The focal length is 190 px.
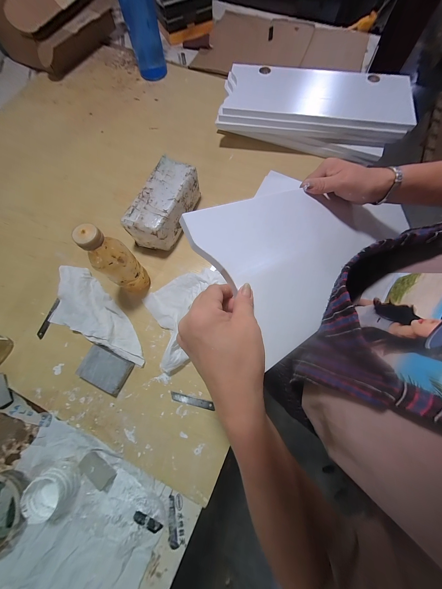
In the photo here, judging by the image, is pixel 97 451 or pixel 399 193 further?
pixel 97 451

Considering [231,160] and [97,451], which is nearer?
[97,451]

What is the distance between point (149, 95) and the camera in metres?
0.704

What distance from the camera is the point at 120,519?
0.355 metres

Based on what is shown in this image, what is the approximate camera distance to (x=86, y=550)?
1.154ft

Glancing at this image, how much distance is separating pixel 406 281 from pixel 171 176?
0.492 meters

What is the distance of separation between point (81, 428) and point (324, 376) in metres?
0.488

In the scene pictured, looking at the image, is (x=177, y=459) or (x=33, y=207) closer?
(x=177, y=459)

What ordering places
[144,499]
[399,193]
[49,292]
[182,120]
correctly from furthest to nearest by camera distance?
[182,120] → [49,292] → [144,499] → [399,193]

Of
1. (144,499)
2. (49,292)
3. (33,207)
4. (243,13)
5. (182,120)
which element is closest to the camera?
(144,499)

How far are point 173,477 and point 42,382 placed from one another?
0.353 metres

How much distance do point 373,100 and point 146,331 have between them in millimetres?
975

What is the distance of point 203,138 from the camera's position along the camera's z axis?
63.9 cm

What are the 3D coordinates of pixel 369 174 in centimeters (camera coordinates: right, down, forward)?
(20.9, -17.0, 26.8)

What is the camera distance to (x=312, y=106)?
24.67 inches

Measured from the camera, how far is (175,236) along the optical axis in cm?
49.5

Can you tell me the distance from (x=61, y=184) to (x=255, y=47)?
1089 mm

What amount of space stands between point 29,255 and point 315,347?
0.722 meters

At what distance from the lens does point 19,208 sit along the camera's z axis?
569mm

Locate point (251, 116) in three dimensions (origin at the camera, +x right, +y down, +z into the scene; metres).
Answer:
(0.086, -0.497, 0.531)

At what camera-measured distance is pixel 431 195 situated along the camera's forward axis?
0.277 metres

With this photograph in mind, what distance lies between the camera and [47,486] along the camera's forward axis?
1.202 ft

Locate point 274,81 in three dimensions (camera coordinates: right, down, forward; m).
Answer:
(0.164, -0.651, 0.580)
